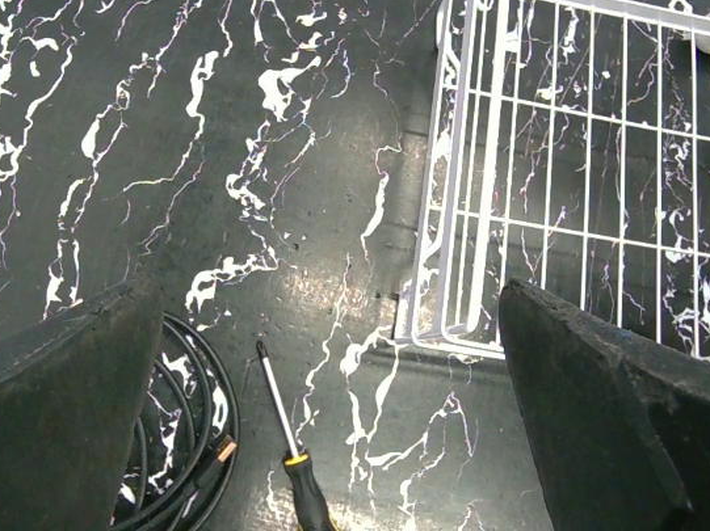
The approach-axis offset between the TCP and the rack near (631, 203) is 7.8 inches.
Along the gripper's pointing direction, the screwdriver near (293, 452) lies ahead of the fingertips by 1.2 inches.
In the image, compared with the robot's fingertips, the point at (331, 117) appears higher.
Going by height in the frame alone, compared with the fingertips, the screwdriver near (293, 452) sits lower.
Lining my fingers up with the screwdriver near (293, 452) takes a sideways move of 1.0 inches to the left.
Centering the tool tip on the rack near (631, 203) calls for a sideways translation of 8.7 inches to the right.
